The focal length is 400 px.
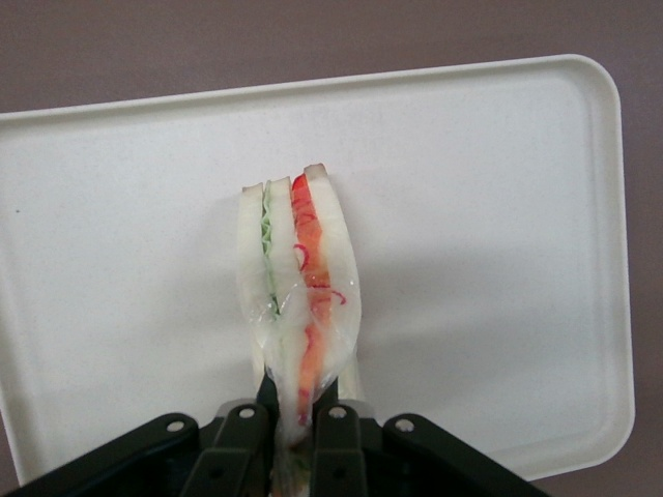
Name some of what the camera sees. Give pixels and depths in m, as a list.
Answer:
- wrapped sandwich (299, 289): 0.154 m
- cream tray (497, 207): 0.250 m

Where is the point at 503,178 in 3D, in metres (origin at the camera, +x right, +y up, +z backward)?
(0.105, 0.047, -0.249)

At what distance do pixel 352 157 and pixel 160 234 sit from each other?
0.119 m

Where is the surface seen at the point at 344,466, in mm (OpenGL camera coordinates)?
(2, -47, -88)

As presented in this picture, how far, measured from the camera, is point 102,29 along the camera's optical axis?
21.4cm

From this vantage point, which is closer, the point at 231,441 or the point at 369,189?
the point at 231,441

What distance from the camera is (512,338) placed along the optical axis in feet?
0.854

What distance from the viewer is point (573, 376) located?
0.269 meters

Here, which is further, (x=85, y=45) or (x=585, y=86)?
(x=585, y=86)

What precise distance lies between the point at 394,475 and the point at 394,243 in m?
0.154

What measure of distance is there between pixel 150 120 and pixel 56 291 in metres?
0.109

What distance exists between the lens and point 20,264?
0.717 ft

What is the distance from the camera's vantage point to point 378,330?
24.8 cm

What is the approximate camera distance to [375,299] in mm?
246

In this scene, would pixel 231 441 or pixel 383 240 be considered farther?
pixel 383 240

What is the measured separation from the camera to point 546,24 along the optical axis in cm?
24.3

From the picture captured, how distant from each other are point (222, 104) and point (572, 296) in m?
0.249

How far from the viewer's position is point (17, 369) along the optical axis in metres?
0.224
